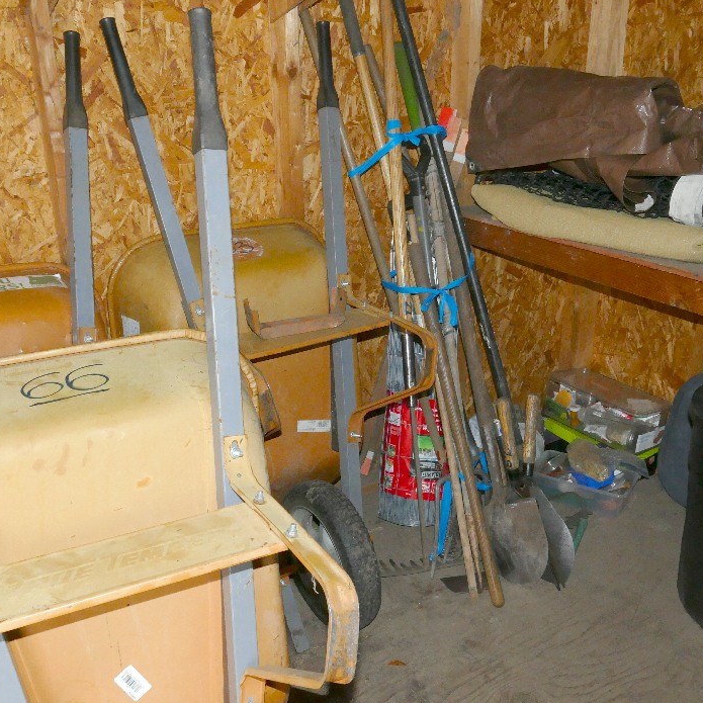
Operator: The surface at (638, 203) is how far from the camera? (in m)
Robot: around 2.10 m
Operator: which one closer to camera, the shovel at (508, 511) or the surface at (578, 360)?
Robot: the shovel at (508, 511)
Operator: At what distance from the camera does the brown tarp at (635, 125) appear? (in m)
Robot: around 2.05 m
